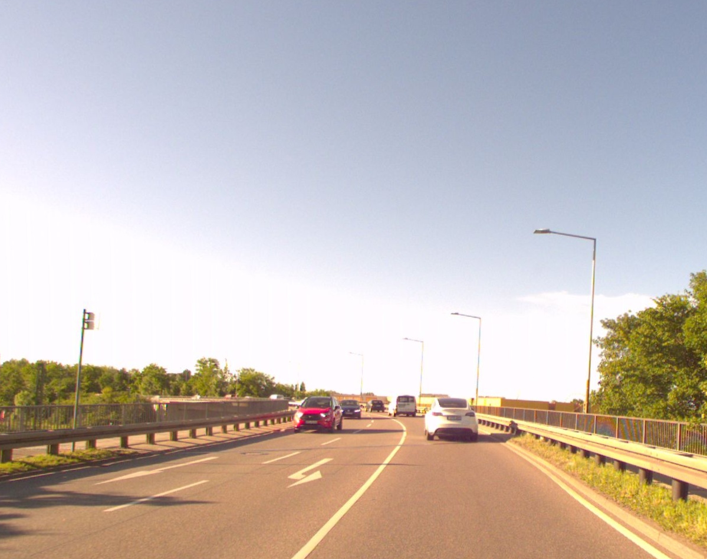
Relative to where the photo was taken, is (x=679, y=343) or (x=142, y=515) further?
(x=679, y=343)

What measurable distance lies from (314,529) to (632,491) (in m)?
4.50

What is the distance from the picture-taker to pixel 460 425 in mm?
19413

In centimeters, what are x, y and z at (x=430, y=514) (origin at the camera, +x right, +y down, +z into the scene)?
(102, 307, 716)

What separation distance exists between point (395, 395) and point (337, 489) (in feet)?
130

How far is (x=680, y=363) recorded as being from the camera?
1993cm

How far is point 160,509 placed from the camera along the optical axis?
26.5 feet

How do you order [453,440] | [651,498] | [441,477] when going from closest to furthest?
[651,498]
[441,477]
[453,440]

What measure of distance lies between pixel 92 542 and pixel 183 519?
4.21 ft

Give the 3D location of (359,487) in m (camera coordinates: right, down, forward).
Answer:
(0.11, 3.57, 9.67)

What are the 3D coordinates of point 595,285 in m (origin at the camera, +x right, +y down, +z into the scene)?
(10.31, 0.18, 23.44)

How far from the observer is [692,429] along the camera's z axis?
11884 mm

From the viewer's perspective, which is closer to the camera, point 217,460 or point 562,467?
point 562,467

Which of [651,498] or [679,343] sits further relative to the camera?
[679,343]

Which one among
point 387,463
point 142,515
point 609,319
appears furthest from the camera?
point 609,319

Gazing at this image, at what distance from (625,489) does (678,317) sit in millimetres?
15607

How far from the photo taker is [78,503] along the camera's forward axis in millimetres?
8586

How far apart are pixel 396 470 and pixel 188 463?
17.2 ft

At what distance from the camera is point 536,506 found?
24.4 feet

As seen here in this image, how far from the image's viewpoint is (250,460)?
14235 mm

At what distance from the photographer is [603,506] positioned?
7112 millimetres

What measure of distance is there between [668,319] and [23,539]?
65.2ft

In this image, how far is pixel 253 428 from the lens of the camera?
25871 mm
